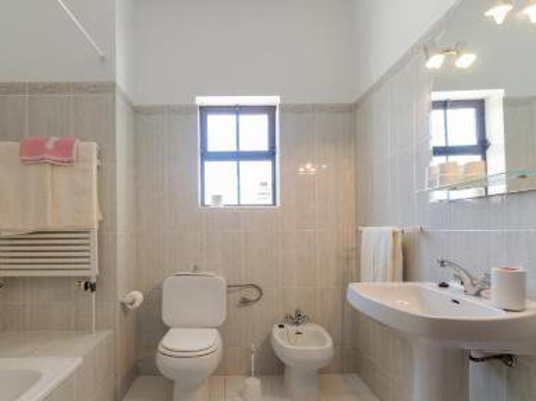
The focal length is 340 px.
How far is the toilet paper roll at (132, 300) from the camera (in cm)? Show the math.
Endpoints: (120, 300), (144, 300)
Physical span ≈ 16.0 cm
Apparent span = 144 - 120 = 24 px
Distance = focal length · physical span / apparent span = 340 · 16.0 / 24 = 226.7 cm
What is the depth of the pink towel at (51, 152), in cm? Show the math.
Endpoints: (19, 148), (76, 151)
Physical span ≈ 34.5 cm
Apparent span = √((76 - 19)² + (151 - 148)²) = 57 px
Distance = focal length · physical span / apparent span = 340 · 34.5 / 57 = 205.8 cm
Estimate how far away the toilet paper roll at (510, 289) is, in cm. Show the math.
Endpoints: (508, 267), (508, 311)
Physical span ≈ 14.0 cm
Apparent span = 311 - 267 = 44 px
Distance = focal length · physical span / apparent span = 340 · 14.0 / 44 = 108.2 cm
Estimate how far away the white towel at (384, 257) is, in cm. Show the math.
Endpoints: (381, 226), (381, 281)
Physical span ≈ 32.2 cm
Apparent span = 281 - 226 = 55 px
Distance = focal length · physical span / apparent span = 340 · 32.2 / 55 = 199.1 cm
